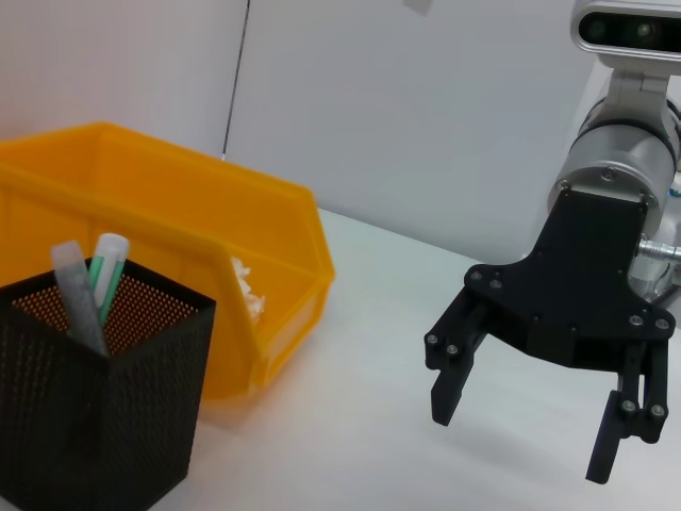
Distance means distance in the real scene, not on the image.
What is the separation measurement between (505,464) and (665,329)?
185 millimetres

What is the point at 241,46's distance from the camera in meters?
0.790

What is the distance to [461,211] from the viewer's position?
2.564 feet

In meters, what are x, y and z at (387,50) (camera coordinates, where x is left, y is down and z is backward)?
(-0.062, -0.237, -0.744)

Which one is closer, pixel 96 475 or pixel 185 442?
pixel 96 475

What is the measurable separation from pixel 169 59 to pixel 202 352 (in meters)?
0.425

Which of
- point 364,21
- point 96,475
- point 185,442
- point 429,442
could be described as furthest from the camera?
point 364,21

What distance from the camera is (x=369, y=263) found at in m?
0.693

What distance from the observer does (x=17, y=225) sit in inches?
15.79

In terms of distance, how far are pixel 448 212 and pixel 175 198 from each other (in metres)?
0.386

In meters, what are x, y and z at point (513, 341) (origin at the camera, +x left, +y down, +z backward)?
(-0.086, 0.040, -0.310)

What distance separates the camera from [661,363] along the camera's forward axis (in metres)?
0.284

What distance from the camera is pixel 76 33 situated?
20.41 inches

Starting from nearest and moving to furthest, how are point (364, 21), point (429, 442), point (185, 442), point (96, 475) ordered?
point (96, 475) → point (185, 442) → point (429, 442) → point (364, 21)

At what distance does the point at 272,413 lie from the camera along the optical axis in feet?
1.397

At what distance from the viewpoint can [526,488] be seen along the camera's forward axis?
16.39 inches

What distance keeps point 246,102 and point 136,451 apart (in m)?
0.586

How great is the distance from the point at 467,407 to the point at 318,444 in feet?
0.440

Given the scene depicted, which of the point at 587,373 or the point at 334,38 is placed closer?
the point at 587,373

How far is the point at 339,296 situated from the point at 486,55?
1.065 feet

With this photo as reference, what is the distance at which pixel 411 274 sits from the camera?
691mm

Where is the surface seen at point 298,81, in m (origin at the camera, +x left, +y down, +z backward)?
(0.042, -0.213, -0.785)

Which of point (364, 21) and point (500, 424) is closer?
point (500, 424)
